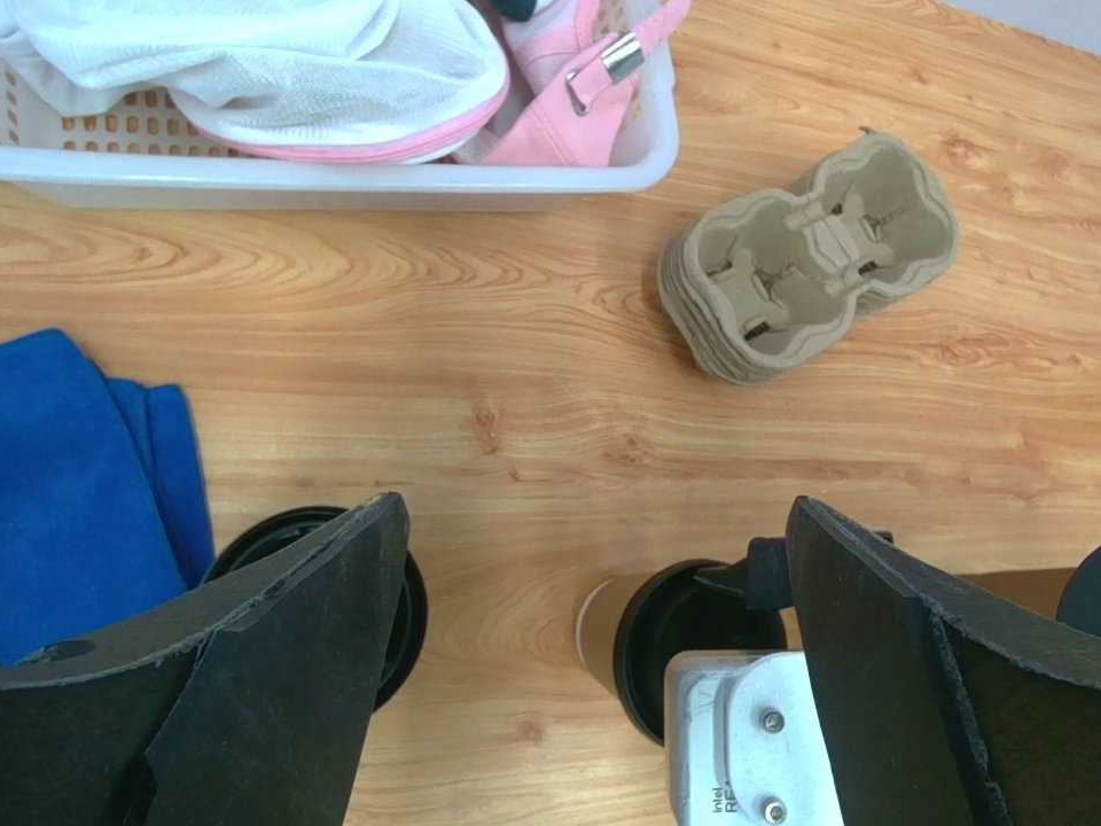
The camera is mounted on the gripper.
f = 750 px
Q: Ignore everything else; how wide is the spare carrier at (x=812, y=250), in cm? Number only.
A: 9.7
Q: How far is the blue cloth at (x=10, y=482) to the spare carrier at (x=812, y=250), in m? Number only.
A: 0.429
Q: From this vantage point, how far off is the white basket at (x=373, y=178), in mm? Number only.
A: 329
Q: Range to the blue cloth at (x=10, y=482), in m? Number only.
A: 0.316
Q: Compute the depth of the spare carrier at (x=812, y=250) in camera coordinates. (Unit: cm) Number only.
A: 45.7
